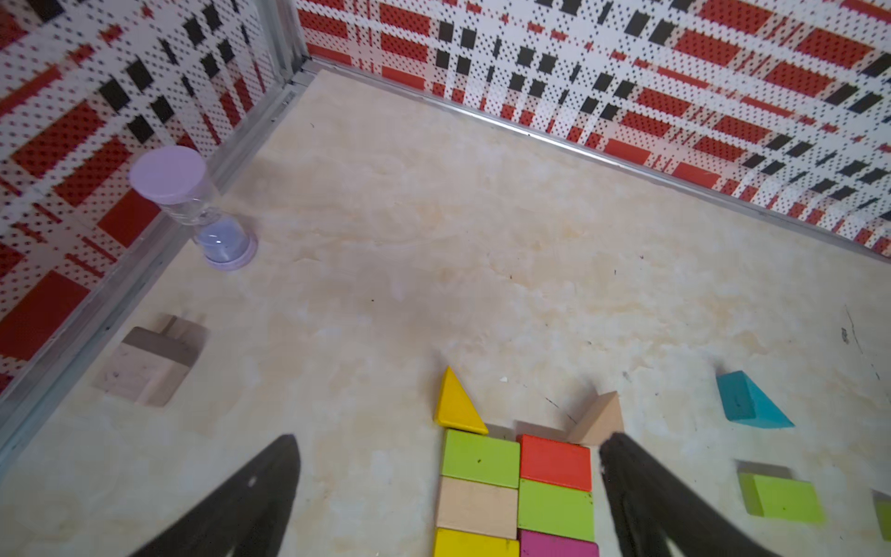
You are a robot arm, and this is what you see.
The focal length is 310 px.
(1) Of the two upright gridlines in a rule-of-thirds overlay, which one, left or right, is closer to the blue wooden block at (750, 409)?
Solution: Right
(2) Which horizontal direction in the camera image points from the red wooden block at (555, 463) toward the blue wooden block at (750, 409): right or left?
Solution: Right
